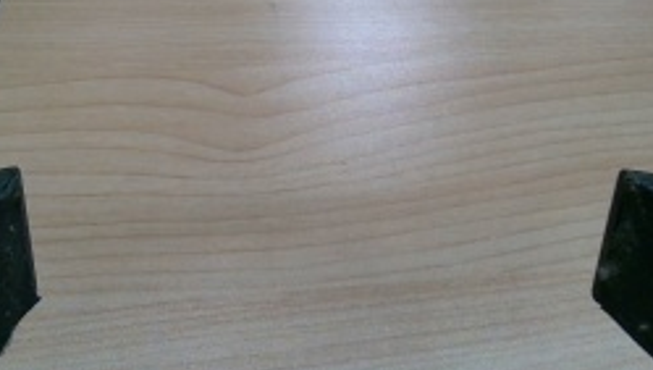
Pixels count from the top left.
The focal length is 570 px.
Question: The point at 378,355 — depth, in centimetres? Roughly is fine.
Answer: 14cm

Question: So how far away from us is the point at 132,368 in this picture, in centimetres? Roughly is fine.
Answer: 14cm

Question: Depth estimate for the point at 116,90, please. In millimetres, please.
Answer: 203mm

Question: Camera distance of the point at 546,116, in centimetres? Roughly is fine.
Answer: 21cm

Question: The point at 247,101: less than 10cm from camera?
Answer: no

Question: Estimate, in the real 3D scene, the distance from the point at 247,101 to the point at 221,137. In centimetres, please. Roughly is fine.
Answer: 2cm

